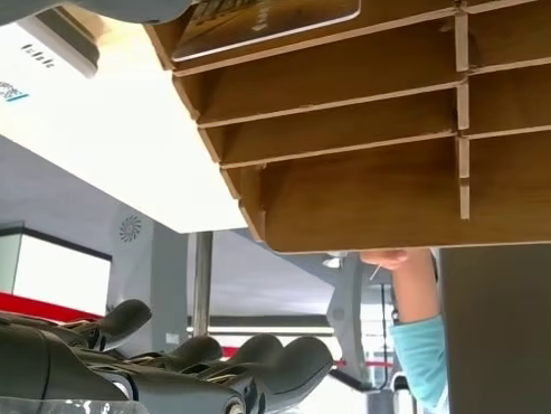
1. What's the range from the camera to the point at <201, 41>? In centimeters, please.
14.0 cm
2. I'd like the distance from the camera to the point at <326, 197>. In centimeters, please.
25.6 cm
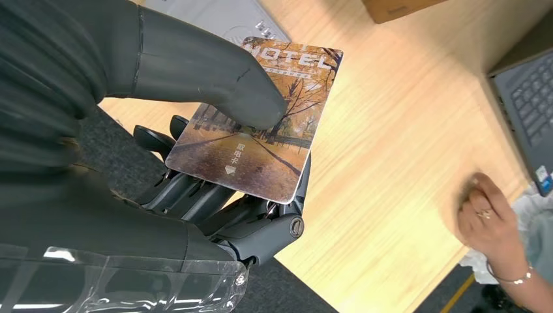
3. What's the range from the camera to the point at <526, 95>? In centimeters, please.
37.8 cm
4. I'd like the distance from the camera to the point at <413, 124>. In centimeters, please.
35.3 cm
